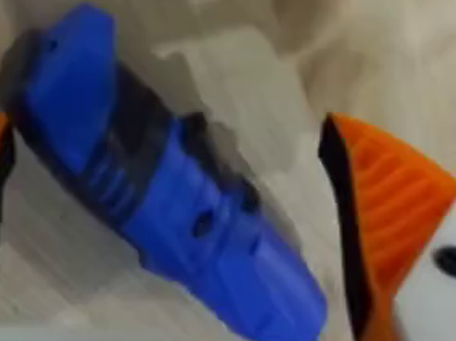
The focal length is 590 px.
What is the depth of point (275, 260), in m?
0.242
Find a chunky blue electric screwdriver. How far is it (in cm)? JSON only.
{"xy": [127, 153], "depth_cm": 18.7}
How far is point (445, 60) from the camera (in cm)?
25.8
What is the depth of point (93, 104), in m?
0.186
